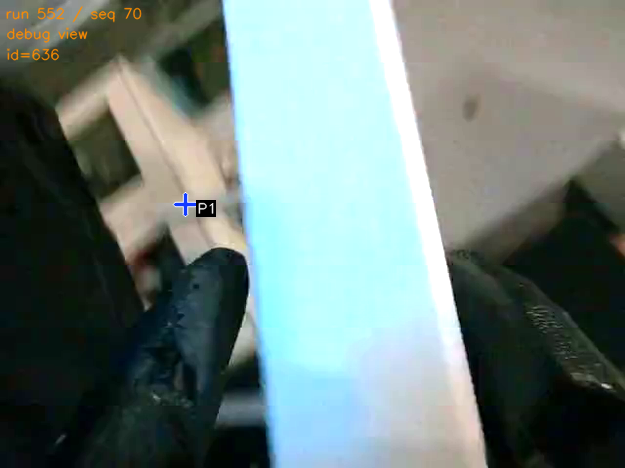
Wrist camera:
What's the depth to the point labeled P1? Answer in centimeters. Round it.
about 69 cm
